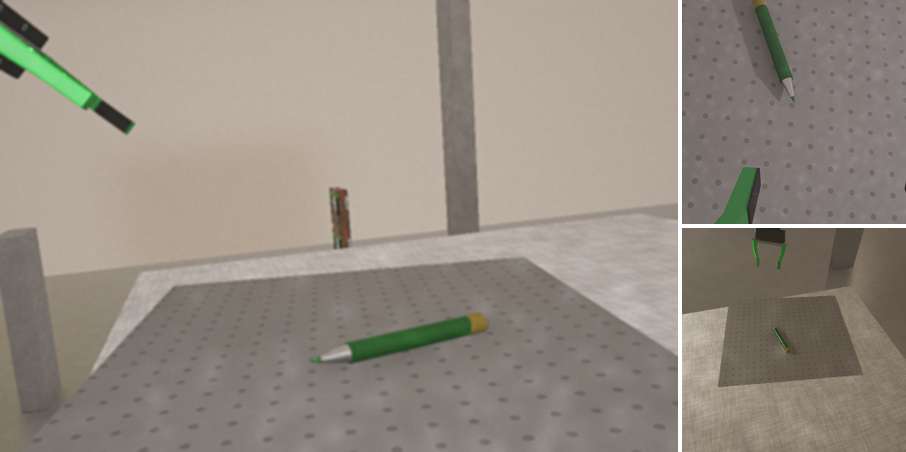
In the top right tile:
estimated 3D distance, the spot at pixel 824,8 to the spot at pixel 799,222 (inches)	11
range to the marker at 774,47 (inches)	15
est. distance the spot at pixel 701,178 to the marker at 774,47 (inches)	7
nearer item, the spot at pixel 701,178 vs the spot at pixel 766,32	spot at pixel 701,178
